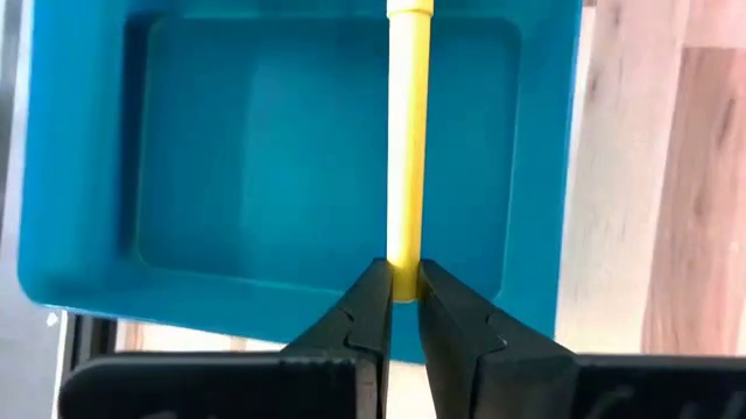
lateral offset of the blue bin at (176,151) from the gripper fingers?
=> 14.2 cm to the left.
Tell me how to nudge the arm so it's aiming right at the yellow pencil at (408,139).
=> 0.2 cm to the left, 4.0 cm up.
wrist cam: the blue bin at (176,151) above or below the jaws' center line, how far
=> 0.9 cm up.
